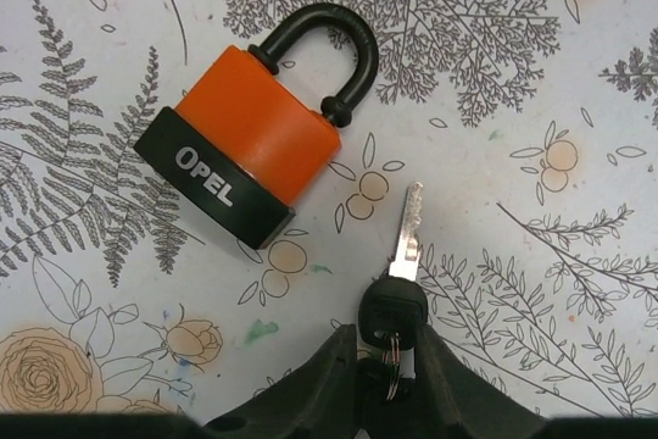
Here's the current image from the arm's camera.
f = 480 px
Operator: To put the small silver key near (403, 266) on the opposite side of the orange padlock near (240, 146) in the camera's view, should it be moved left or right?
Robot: left
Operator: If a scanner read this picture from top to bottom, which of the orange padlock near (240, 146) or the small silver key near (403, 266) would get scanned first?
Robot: the orange padlock
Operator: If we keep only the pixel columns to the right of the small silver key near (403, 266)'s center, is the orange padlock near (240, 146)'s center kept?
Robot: no
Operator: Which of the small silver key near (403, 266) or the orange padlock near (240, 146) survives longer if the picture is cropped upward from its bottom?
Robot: the orange padlock
